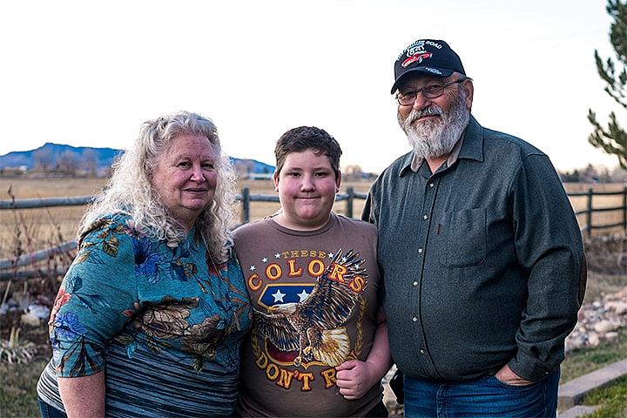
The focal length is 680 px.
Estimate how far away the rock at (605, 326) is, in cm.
877.3
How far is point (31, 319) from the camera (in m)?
6.86
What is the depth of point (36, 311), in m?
6.98
